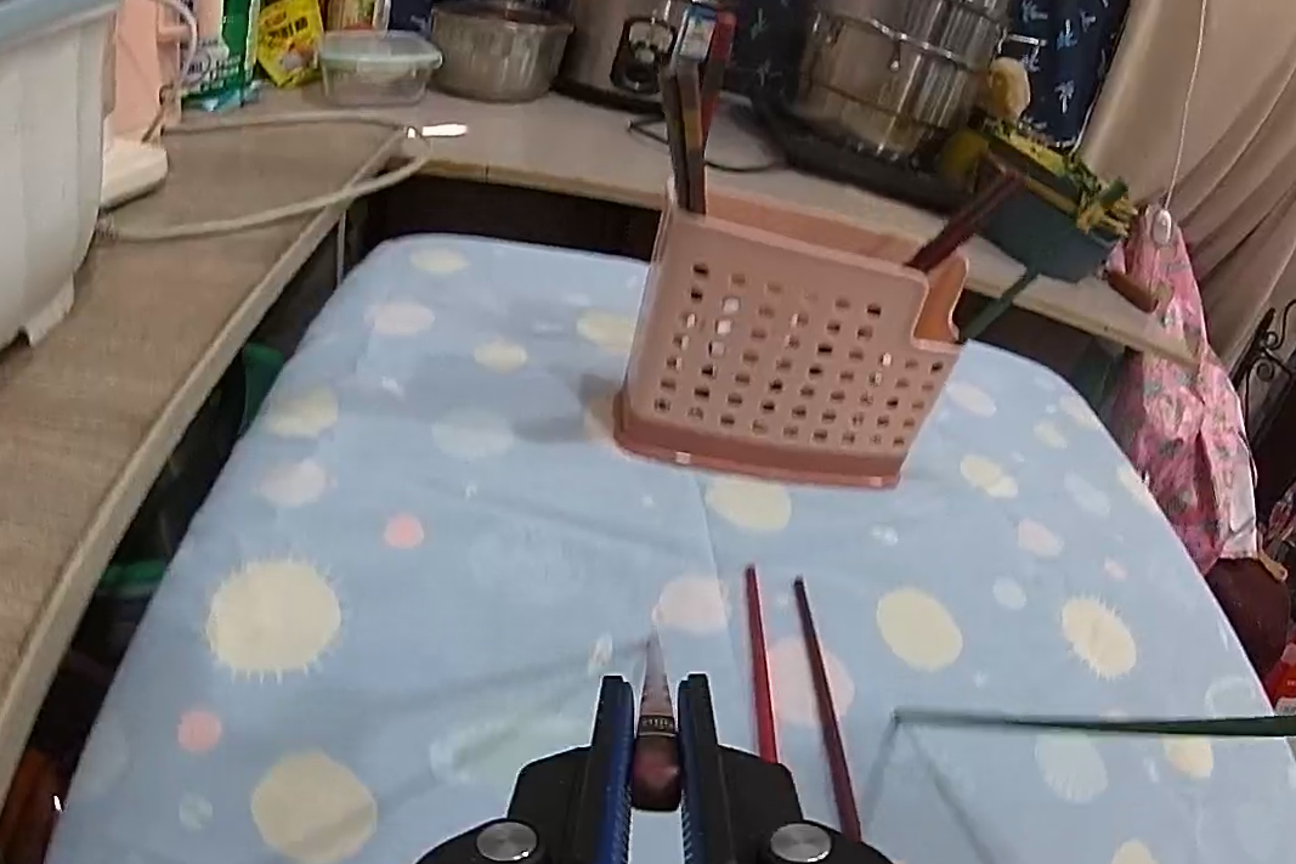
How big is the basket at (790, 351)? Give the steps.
Actual size ≈ 15.8 cm
Opposite edges: (764, 477), (824, 215)
Size in the image = sqrt((824 - 764)^2 + (477 - 215)^2) = 269 px
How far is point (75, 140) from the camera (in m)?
0.240
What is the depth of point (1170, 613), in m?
0.433
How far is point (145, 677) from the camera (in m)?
0.251
